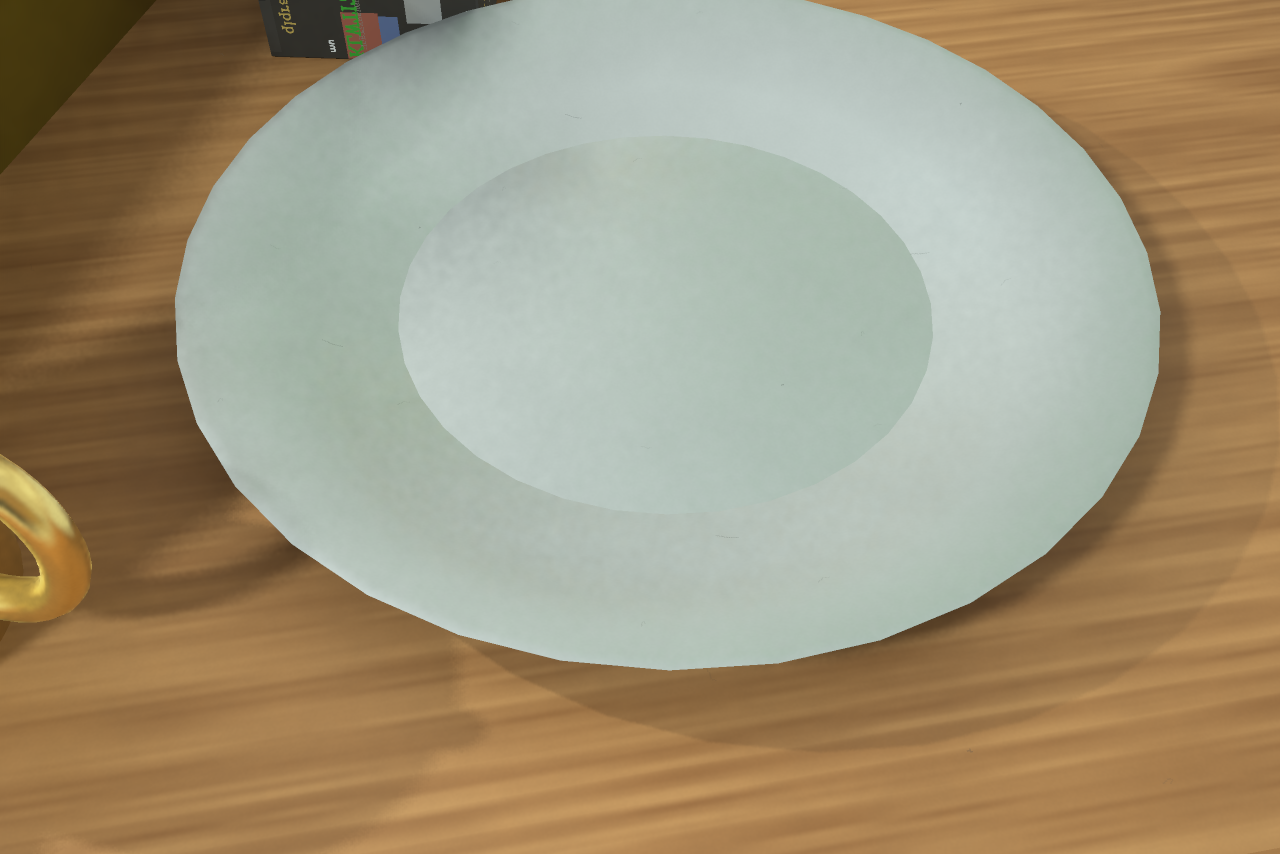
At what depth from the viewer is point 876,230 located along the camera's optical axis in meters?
0.396

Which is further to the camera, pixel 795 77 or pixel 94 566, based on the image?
pixel 795 77

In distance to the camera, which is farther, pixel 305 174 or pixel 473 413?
pixel 305 174

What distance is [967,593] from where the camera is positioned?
28.8 cm

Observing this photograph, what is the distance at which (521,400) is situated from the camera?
0.351 metres

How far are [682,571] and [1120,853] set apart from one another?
11.2 centimetres

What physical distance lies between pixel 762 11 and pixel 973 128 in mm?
85

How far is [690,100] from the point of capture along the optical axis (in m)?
0.430

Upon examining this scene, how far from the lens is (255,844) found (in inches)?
10.84

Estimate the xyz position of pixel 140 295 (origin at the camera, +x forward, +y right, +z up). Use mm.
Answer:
(381, -145, 38)

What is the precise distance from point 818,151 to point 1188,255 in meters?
0.117

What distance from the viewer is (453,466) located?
0.333m

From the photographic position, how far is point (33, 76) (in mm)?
422

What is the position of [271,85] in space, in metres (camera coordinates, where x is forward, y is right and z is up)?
(0.448, -0.126, 0.117)

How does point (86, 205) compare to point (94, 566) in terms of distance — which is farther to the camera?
point (86, 205)

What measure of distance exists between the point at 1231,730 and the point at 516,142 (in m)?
0.265

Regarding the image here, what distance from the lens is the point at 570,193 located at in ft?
1.332

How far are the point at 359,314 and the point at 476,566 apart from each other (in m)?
0.100

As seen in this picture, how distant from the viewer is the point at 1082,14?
1.574ft

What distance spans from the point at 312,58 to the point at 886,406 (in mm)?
244

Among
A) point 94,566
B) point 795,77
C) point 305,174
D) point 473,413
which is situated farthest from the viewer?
point 795,77

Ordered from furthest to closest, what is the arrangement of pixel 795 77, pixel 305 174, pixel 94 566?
pixel 795 77, pixel 305 174, pixel 94 566

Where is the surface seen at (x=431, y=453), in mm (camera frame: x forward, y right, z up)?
(335, -53, -7)
